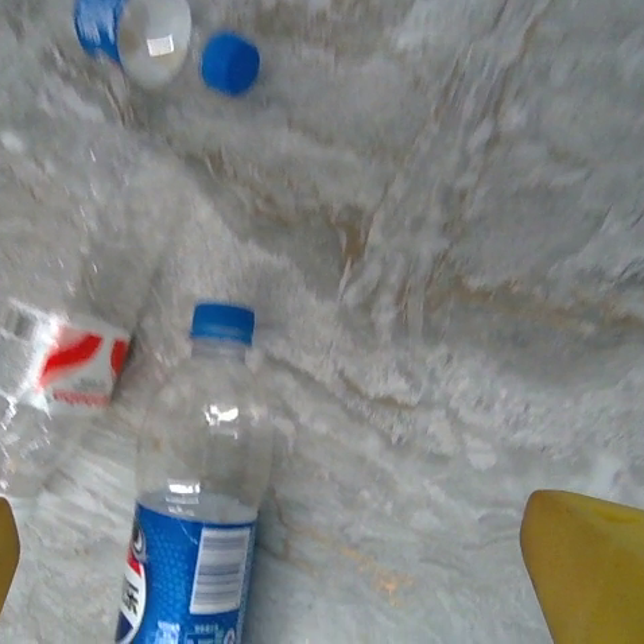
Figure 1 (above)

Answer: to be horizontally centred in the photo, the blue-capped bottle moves right.
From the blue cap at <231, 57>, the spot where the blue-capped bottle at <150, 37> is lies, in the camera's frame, 1.9 in left, 0.9 in up and 0.9 in forward.
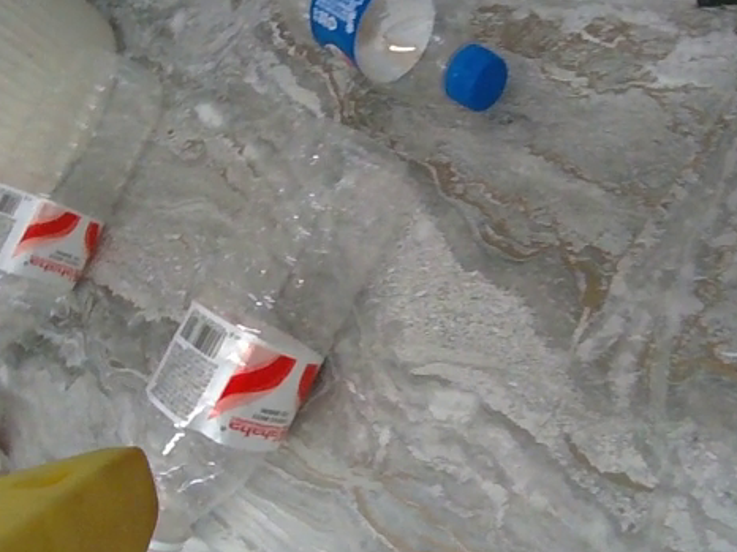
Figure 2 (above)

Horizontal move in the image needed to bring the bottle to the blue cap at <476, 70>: right.
